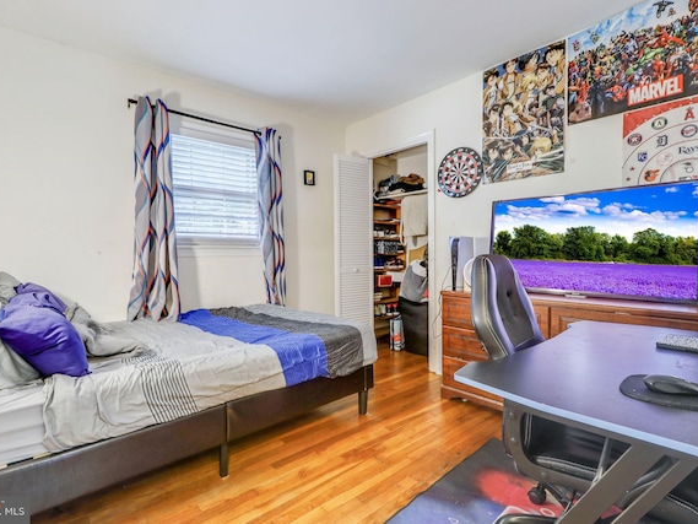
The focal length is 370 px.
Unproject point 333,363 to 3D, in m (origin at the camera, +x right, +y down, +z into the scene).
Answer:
(-0.10, 0.63, 2.28)

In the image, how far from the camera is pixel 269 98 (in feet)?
11.7

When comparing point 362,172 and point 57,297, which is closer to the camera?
point 57,297

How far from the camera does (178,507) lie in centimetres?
162

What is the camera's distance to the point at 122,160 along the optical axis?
286 cm

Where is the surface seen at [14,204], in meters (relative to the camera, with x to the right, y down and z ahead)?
(-2.26, -0.39, 2.42)

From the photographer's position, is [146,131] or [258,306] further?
[258,306]

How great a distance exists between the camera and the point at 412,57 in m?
2.84

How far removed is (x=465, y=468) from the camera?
6.30ft

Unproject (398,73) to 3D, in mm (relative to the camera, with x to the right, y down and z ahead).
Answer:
(403, -1571, 3092)

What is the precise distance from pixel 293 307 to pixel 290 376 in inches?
73.4

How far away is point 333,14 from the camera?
7.52ft

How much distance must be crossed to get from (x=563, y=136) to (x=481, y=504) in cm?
242

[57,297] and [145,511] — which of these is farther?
[57,297]

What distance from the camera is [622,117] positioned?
2423 millimetres

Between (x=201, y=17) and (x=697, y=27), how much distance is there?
9.49 ft

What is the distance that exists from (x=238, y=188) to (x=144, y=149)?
896 mm

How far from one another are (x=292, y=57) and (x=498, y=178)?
1.87 m

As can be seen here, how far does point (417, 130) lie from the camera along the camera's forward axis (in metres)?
3.63

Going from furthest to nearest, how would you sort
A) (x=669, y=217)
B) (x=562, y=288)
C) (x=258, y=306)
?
(x=258, y=306) > (x=562, y=288) > (x=669, y=217)

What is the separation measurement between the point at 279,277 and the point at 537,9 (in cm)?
281

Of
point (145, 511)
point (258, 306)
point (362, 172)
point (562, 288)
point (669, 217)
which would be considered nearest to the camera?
point (145, 511)

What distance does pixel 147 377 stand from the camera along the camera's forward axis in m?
1.59
